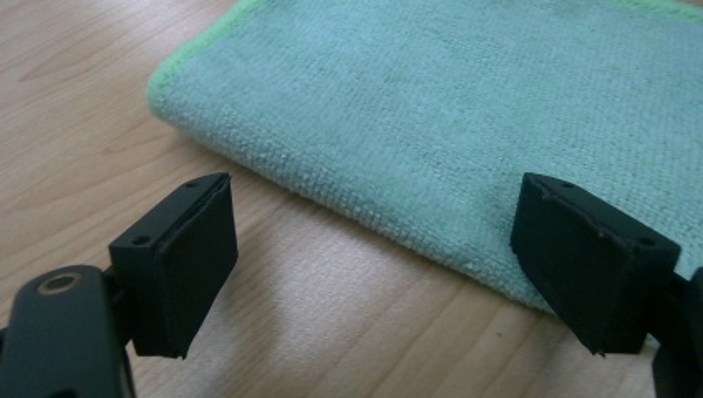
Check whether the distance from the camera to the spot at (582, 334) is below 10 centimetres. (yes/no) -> Yes
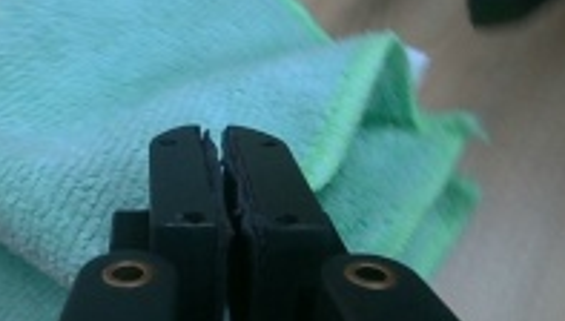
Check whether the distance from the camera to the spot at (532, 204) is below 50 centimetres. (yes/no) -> Yes
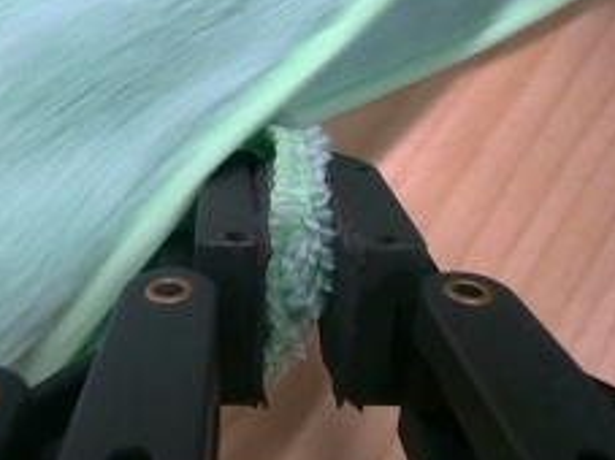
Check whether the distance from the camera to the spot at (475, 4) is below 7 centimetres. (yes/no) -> No
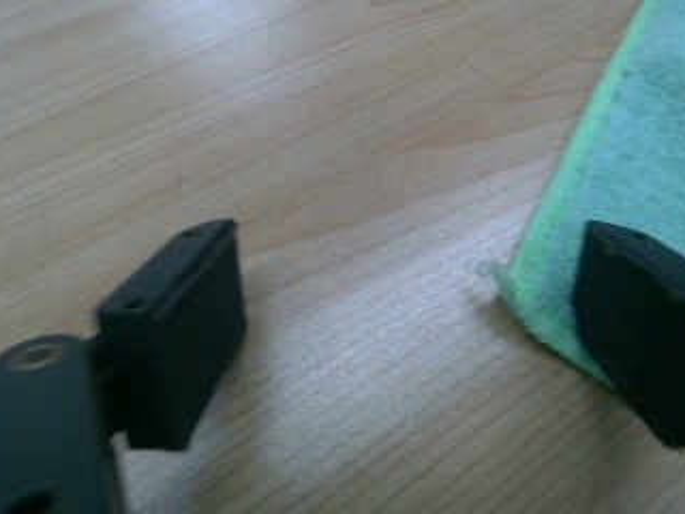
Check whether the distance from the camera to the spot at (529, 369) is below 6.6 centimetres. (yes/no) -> No
